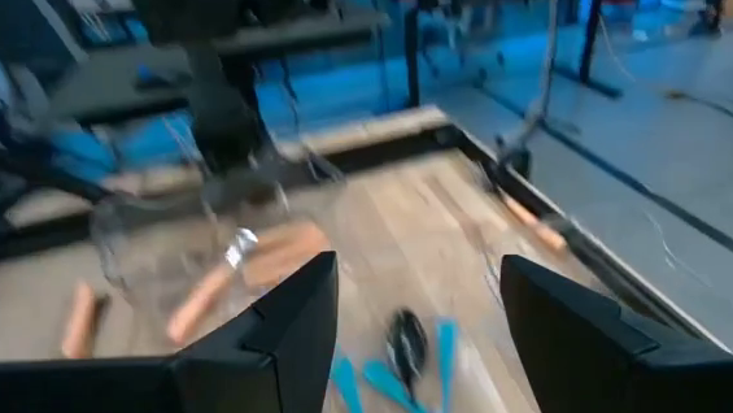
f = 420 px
[request] Distance of point (x=404, y=282) from the lens?
[reply] 48.9 centimeters
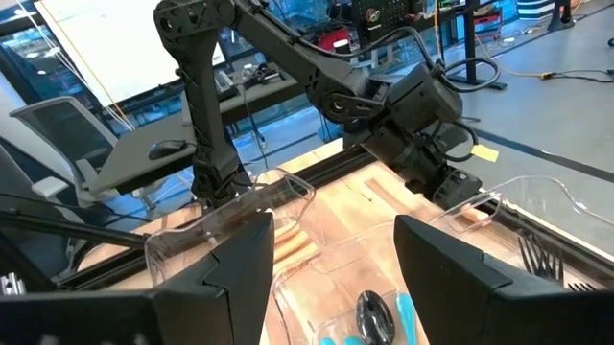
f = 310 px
[request] Distance of point (x=82, y=69) from the lens?
[reply] 253.5 centimeters
